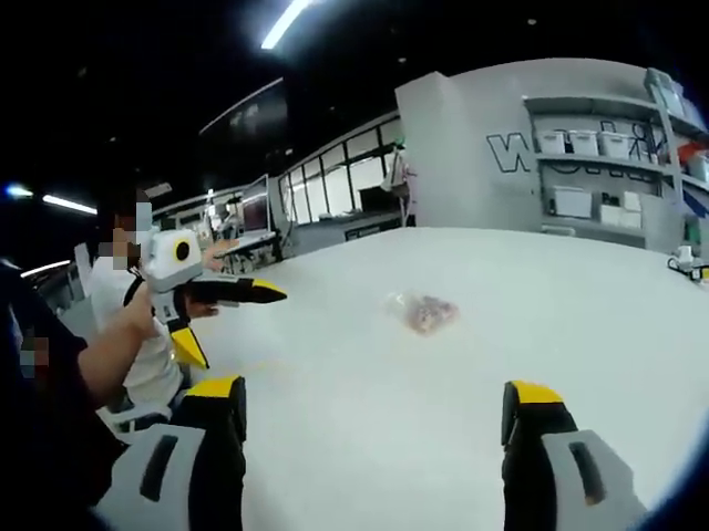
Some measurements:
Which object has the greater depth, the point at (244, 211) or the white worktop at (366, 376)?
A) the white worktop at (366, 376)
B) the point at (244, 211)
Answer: B)
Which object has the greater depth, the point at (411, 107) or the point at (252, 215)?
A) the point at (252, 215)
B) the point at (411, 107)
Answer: B)
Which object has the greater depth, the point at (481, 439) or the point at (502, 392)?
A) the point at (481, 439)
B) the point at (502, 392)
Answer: B)
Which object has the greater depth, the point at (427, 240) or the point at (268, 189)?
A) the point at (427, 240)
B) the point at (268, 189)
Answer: A)
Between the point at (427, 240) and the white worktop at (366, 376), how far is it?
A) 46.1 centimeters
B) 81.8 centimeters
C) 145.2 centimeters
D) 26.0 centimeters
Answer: B)
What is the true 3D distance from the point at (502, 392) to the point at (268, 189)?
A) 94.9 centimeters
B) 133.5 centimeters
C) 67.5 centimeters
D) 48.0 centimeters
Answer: A)
